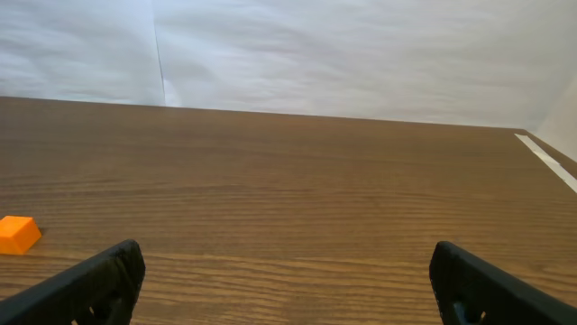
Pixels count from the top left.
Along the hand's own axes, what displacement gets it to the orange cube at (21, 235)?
left: 26.5cm, down: 12.3cm, forward: 14.4cm

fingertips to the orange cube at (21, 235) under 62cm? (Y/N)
Y

